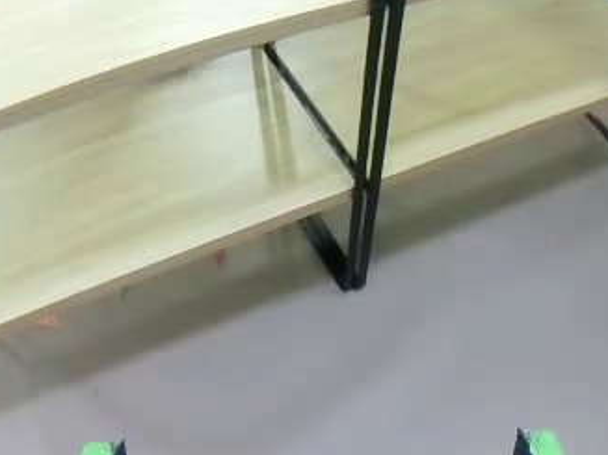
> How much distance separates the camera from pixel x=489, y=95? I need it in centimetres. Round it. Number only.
60
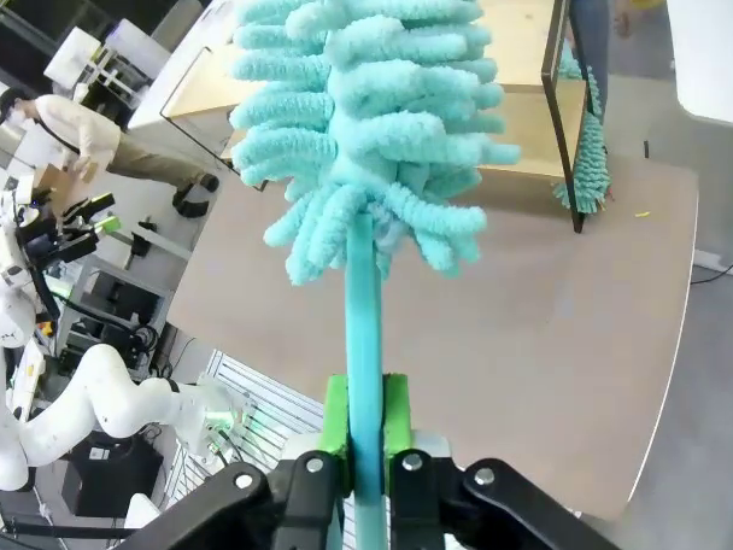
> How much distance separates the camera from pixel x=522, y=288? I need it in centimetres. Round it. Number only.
70
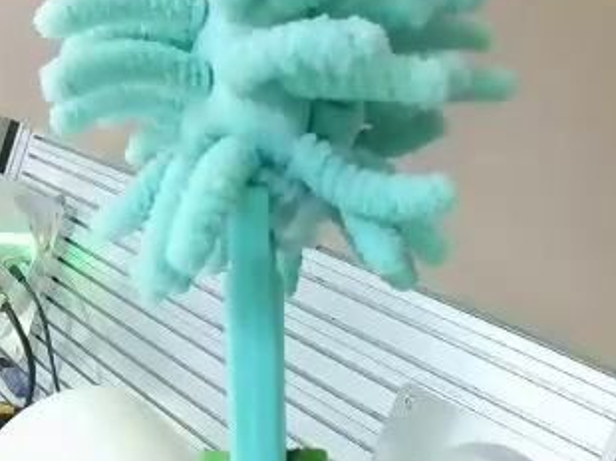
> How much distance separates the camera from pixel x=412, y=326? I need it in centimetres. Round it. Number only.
62
